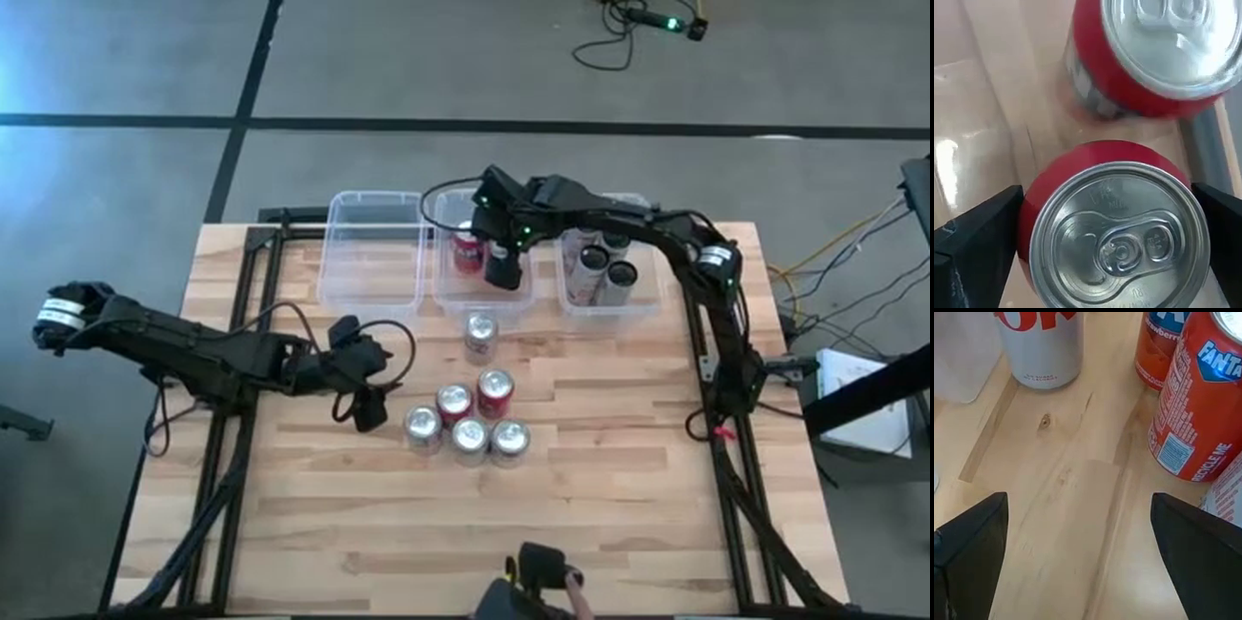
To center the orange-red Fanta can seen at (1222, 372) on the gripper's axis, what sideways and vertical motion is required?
6.1 centimeters to the right; 4.2 centimeters up

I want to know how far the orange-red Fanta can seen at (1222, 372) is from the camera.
Around 12.9 centimeters

